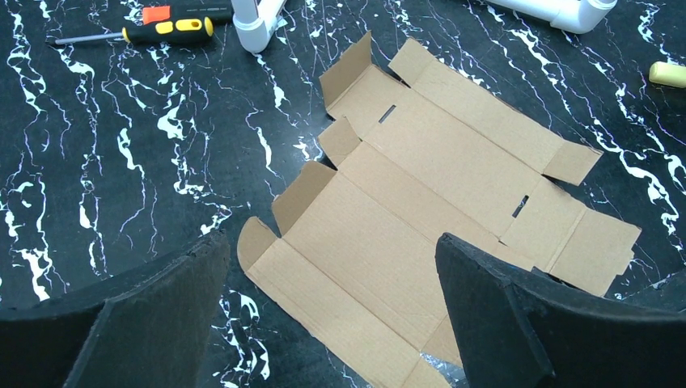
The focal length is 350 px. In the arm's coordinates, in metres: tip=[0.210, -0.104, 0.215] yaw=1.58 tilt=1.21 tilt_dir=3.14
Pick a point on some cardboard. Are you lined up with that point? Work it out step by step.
Cardboard: at (442, 157)
Where the gripper would land if lowered vertically: (327, 283)
Gap right in the image ≈ 0.124 m
Gap up in the image ≈ 0.136 m
Image right, in the arm's axes = (cos(yaw), sin(yaw)) = (cos(1.58), sin(1.58)) = (-0.009, 1.000)
Image up, in the arm's axes = (-sin(yaw), cos(yaw)) = (-1.000, -0.009)
Move = gap right × image right + gap up × image up = 0.124 × (-0.009, 1.000) + 0.136 × (-1.000, -0.009) = (-0.137, 0.123) m
New position = tip + move = (0.210, -0.104) + (-0.137, 0.123) = (0.073, 0.019) m
Length of the move = √((-0.137)² + 0.123²) = 0.184 m
Lined up (within 0.02 m)? 0.184 ≥ 0.02, so no
